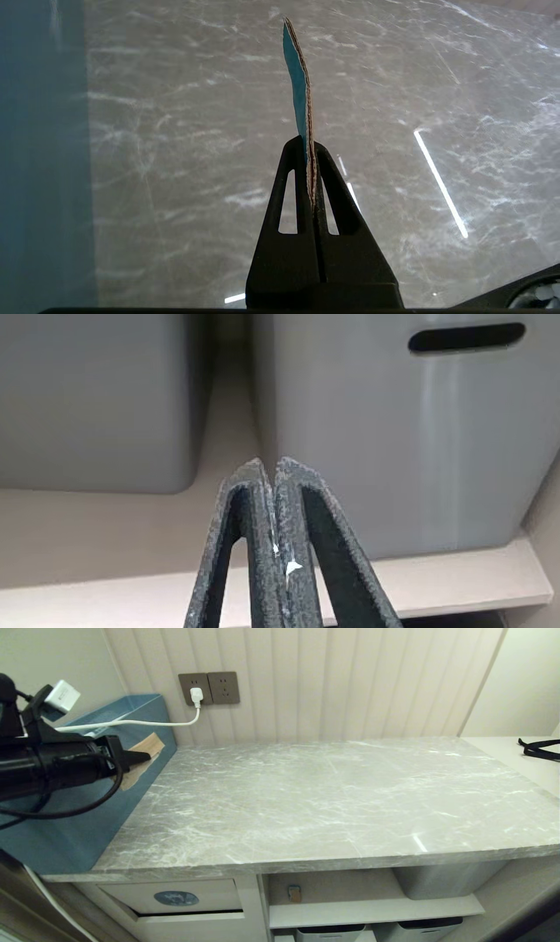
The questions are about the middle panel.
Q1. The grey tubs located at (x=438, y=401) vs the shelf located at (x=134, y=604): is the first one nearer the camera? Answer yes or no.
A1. yes

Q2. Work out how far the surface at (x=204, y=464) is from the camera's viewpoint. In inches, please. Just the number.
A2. 28.2

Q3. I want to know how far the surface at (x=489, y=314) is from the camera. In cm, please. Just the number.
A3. 42.2

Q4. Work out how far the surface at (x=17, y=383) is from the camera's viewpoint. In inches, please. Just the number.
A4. 22.0

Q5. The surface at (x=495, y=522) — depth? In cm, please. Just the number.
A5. 60.6

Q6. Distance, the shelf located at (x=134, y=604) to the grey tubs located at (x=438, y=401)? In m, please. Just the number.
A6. 0.321

